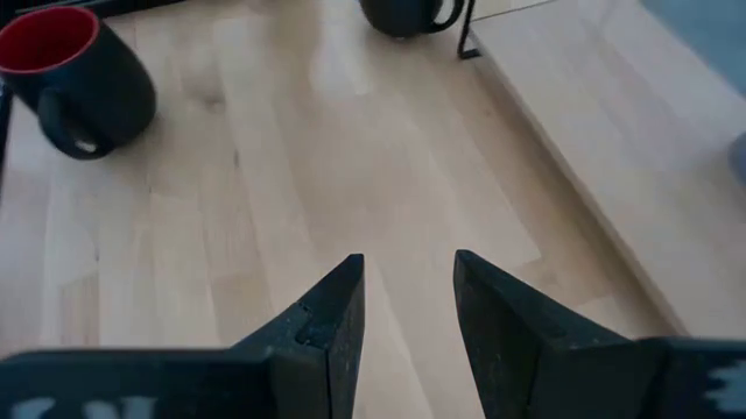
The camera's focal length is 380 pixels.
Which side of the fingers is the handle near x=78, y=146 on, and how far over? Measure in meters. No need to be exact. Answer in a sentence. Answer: The off-center distance of the handle near x=78, y=146 from the gripper centerline is 0.27m to the left.
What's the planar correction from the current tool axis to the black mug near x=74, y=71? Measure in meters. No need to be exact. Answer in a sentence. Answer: Aligning the claw with the black mug near x=74, y=71 in the gripper's own frame takes 0.26m to the left and 0.05m up.
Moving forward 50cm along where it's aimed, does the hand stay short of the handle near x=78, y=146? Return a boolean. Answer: false
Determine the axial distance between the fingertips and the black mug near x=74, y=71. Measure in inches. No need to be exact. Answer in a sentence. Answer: The forward offset of the black mug near x=74, y=71 from the gripper's fingertips along the gripper's pointing direction is 9in.
